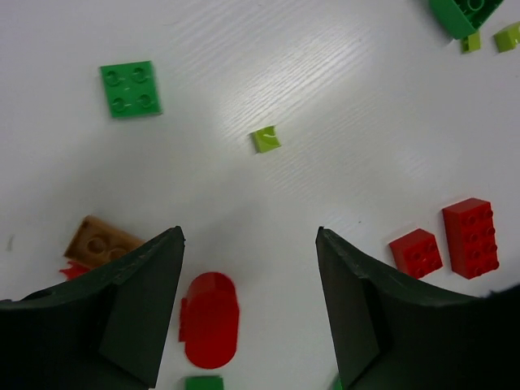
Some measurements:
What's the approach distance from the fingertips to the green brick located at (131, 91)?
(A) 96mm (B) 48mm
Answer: (A)
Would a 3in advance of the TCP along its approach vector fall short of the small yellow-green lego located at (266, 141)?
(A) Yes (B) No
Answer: (A)
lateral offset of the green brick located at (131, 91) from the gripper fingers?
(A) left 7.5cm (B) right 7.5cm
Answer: (A)
